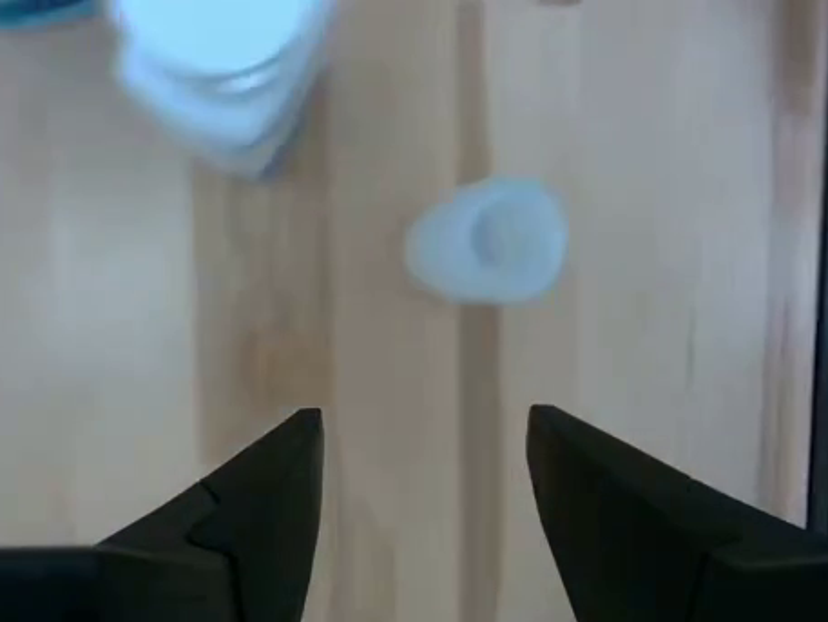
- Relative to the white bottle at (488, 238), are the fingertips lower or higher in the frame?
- In the frame, the fingertips appear lower than the white bottle at (488, 238).
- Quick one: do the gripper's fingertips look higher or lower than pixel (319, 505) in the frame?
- The gripper's fingertips are higher in the frame.
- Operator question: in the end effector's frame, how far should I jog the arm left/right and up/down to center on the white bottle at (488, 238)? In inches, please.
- It's 0.7in right and 1.1in up in the gripper's frame.
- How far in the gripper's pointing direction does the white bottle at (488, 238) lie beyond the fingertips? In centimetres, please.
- Approx. 4.6cm.
